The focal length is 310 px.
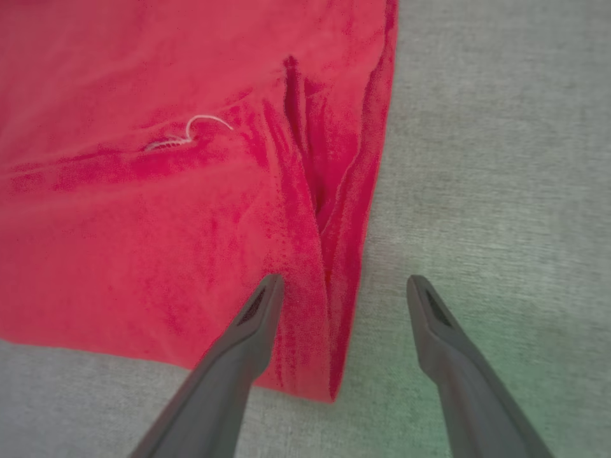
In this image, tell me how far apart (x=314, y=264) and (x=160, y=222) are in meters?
0.076

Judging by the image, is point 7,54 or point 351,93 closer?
point 351,93

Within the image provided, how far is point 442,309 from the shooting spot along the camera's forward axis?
8.4cm

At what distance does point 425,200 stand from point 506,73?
6.5cm

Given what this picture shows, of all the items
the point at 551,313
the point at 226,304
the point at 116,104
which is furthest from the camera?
the point at 116,104

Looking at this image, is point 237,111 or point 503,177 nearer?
point 503,177

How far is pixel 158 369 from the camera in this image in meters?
0.137

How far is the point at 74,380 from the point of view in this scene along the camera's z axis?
5.79 inches

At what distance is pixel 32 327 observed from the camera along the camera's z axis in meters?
0.162

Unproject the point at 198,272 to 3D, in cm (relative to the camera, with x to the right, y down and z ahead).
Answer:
(-4.6, 1.9, 14.1)

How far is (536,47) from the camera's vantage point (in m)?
0.125

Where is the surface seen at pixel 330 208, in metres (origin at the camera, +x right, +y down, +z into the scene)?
(0.010, -0.008, 0.129)

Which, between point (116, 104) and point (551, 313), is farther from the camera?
point (116, 104)

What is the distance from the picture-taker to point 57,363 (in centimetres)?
15.1

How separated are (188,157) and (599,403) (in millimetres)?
192

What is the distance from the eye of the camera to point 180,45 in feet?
0.561

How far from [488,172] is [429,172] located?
23 mm

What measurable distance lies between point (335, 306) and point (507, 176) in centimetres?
8.4

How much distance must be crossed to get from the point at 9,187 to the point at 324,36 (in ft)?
0.594

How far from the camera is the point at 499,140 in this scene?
0.118 meters

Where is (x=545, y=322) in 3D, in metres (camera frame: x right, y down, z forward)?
(0.086, 0.033, 0.100)

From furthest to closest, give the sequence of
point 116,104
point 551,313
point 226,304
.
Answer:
point 116,104
point 226,304
point 551,313

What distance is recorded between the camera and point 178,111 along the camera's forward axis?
0.162 m
